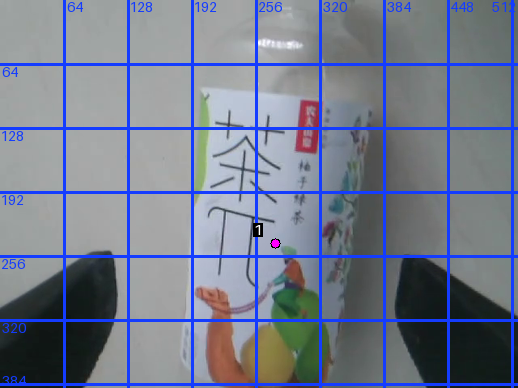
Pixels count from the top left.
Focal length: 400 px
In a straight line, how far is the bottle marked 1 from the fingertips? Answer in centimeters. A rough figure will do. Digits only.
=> 2
